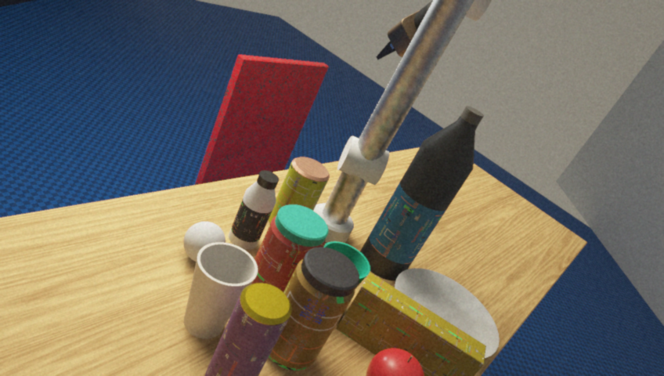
1. How far away does the cup at (214, 294) sit from the point where this was shot, in m?
0.516
2. Does point (414, 211) appear closer to the camera than the jar at (288, 244) in this picture? True or false?
false
3. how far is it the jar at (288, 244) to the cup at (214, 294)
(Unit: m)
0.125
4. What's the 3D distance the bottle at (254, 211) to the ball at (201, 237), in m?
0.091
